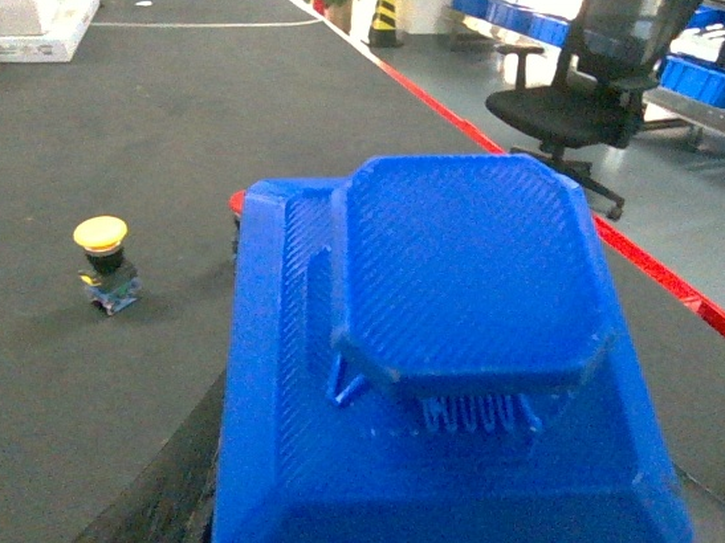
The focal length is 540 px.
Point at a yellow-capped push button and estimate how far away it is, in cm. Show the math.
Location: (100, 235)
Edge pixels: (73, 235), (125, 235)
Apparent size = 125 - 73 = 52 px
Physical size ≈ 4.0 cm
Distance from the camera = focal length × physical size / apparent size = 540 × 4.0 / 52 = 41.5 cm
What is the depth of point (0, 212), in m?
0.587
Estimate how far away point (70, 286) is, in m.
0.487
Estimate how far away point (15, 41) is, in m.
0.986
